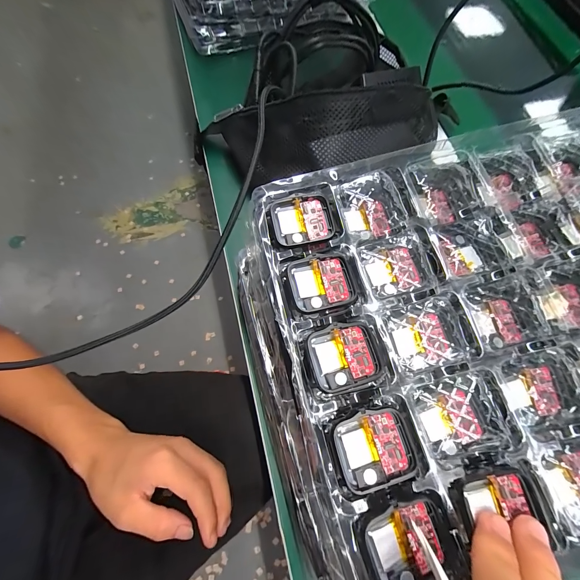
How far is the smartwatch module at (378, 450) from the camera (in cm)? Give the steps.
Edges: (359, 412), (383, 486)
Physical size ≈ 4.5 cm
Apparent size = √((383 - 359)² + (486 - 412)²) = 78 px
Focal length ≈ 280 px
Distance from the camera = focal length × physical size / apparent size = 280 × 4.5 / 78 = 16.2 cm
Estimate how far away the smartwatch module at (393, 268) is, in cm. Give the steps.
Edges: (363, 272), (421, 257)
Physical size ≈ 4.2 cm
Apparent size = √((421 - 363)² + (272 - 257)²) = 60 px
Distance from the camera = focal length × physical size / apparent size = 280 × 4.2 / 60 = 19.6 cm
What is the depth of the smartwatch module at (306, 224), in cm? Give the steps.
Edges: (273, 226), (329, 213)
Physical size ≈ 4.2 cm
Apparent size = √((329 - 273)² + (226 - 213)²) = 57 px
Distance from the camera = focal length × physical size / apparent size = 280 × 4.2 / 57 = 20.6 cm
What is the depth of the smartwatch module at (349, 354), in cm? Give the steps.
Edges: (312, 375), (382, 356)
Physical size ≈ 4.5 cm
Apparent size = √((382 - 312)² + (375 - 356)²) = 73 px
Distance from the camera = focal length × physical size / apparent size = 280 × 4.5 / 73 = 17.3 cm
